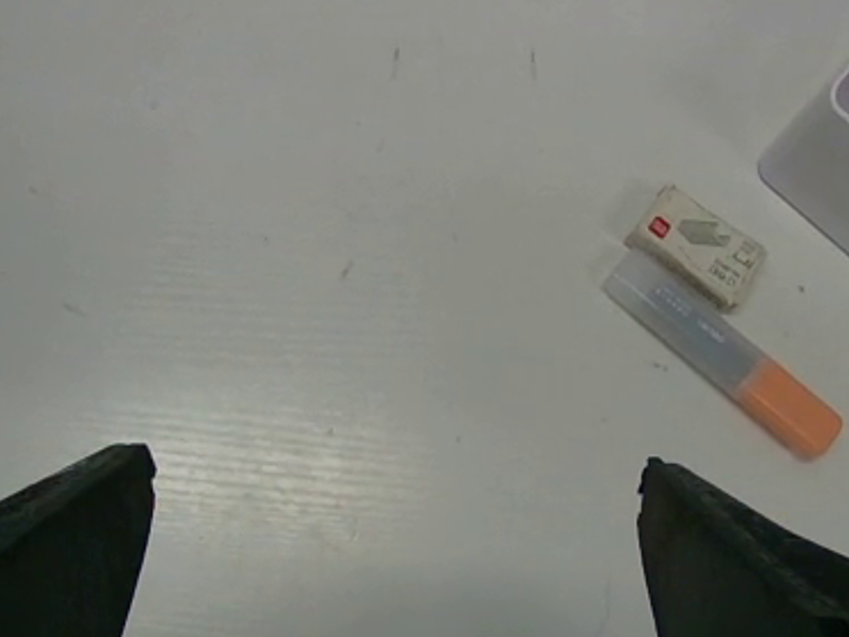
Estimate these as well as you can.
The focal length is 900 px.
<question>Say whether the eraser at (683, 234) is less than 0.17 m from the pincer tips. True or false?</question>
<answer>False</answer>
